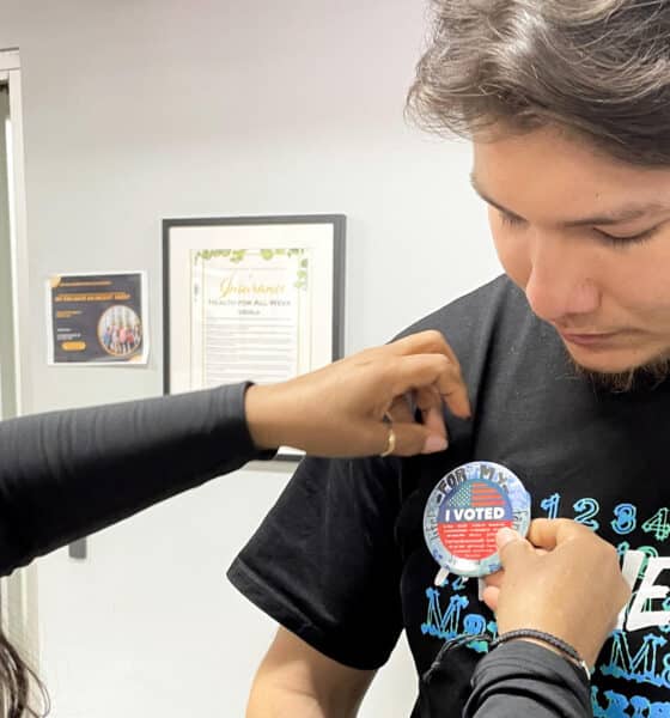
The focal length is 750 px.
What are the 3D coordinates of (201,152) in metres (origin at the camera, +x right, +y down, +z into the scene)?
(-0.28, -0.43, 1.55)

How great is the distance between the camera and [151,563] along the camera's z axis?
166 cm

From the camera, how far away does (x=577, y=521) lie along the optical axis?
683mm

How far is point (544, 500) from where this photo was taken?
0.71m

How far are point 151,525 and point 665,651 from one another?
1.24m

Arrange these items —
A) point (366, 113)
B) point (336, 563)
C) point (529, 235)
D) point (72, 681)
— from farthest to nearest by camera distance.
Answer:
1. point (72, 681)
2. point (366, 113)
3. point (336, 563)
4. point (529, 235)

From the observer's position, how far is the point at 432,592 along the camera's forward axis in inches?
28.7

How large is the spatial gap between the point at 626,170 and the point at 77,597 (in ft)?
5.17

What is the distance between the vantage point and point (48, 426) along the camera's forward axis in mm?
594

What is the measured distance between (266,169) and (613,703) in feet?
3.84

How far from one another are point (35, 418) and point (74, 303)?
1.12m

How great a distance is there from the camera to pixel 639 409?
0.70 m

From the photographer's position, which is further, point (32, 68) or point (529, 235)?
point (32, 68)

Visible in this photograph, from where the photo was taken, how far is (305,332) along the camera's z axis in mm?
1506

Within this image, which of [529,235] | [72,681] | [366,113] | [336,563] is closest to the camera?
[529,235]

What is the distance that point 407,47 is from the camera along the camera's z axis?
4.65ft

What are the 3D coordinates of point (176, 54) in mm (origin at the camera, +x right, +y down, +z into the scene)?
(-326, -626, 1546)

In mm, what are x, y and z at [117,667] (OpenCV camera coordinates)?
(-494, 700, 1709)

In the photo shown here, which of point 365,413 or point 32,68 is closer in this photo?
point 365,413

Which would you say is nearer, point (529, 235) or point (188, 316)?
point (529, 235)

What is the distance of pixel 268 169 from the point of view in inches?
59.7

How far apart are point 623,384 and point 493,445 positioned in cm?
14

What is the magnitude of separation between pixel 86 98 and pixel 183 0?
0.96 ft
